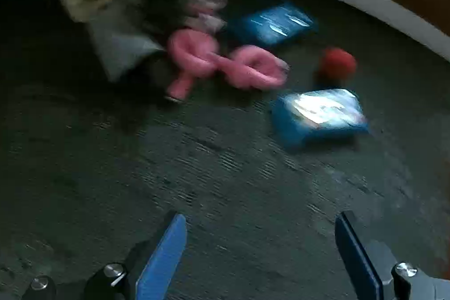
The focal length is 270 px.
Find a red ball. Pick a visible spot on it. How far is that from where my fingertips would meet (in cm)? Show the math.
Where the fingertips would meet: pixel (259, 213), depth ~ 13.1 cm
Red ball: pixel (339, 64), depth ~ 30.1 cm
Forward = object depth - fingertip depth = 30.1 - 13.1 = 17.0 cm
Right of the fingertips ~ 9.3 cm
Down from the fingertips ~ -12.6 cm
Straight-line distance = sqrt(forward**2 + right**2 + down**2) = sqrt(17.0**2 + 9.3**2 + (-12.6)**2) = 23.1 cm
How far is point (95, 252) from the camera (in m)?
0.187
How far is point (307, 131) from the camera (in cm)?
26.8
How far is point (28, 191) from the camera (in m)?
0.183
